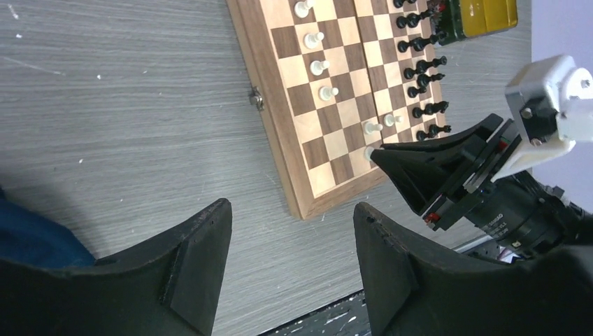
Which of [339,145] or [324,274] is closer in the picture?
[339,145]

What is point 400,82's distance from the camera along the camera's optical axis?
40.8 centimetres

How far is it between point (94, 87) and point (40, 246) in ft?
0.433

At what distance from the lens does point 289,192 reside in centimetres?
34.0

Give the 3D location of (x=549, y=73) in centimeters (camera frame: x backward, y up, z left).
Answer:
(-17.3, 5.6, -14.7)

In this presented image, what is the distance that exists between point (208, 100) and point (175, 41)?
6.1 cm

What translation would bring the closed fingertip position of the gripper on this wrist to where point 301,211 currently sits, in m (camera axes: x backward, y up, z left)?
(-0.189, -0.028, -0.009)

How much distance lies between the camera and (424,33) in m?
0.430

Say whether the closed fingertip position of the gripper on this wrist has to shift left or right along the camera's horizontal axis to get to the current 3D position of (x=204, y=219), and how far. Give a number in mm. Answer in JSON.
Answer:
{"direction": "left", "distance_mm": 32}

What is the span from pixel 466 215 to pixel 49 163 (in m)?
0.346

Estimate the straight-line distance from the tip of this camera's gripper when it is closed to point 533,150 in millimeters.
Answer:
159

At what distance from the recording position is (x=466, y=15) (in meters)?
0.512

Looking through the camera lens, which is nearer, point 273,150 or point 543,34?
point 273,150

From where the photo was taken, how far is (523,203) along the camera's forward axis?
0.732 feet

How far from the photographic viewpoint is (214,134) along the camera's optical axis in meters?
0.309

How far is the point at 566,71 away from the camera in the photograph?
17.7 centimetres

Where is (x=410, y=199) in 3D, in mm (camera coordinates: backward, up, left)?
(-299, -29, -113)

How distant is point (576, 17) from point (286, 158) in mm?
698

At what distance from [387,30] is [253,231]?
0.305 m

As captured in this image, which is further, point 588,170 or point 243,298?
point 588,170

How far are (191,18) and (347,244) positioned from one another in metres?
0.322

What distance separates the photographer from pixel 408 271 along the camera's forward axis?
7.5 cm

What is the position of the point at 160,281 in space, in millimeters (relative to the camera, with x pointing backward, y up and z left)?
(-72, -27, 33)

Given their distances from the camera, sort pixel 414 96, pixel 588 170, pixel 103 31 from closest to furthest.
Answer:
pixel 103 31, pixel 414 96, pixel 588 170

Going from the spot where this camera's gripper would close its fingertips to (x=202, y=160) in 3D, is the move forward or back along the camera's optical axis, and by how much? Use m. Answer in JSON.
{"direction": "forward", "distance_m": 0.154}

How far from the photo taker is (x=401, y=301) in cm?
8.1

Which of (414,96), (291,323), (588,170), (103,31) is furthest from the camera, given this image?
(588,170)
